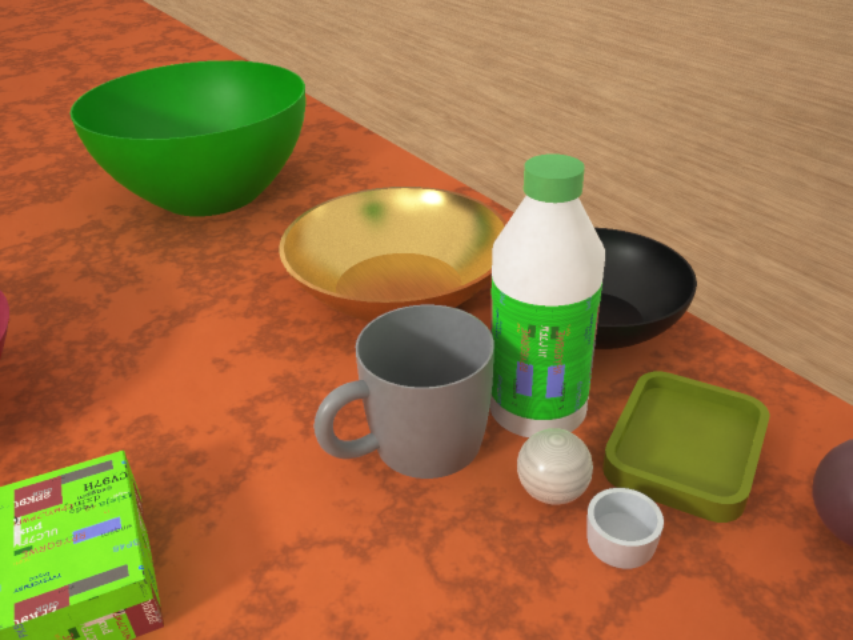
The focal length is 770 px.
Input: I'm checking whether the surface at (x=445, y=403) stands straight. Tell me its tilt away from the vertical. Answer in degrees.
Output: ~1 deg
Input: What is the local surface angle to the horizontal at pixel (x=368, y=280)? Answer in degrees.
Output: ~0 deg
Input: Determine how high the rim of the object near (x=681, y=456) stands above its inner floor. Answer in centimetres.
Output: ~0.9 centimetres
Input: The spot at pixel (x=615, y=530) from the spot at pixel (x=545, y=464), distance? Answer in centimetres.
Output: ~4.9 centimetres
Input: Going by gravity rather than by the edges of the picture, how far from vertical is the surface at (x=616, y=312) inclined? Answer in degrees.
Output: ~90 deg
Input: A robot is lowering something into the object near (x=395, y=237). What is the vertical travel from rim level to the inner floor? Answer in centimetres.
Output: ~4.2 centimetres
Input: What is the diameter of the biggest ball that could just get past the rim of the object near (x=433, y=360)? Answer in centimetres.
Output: ~7.2 centimetres
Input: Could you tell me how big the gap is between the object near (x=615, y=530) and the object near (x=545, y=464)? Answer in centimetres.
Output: ~0.7 centimetres
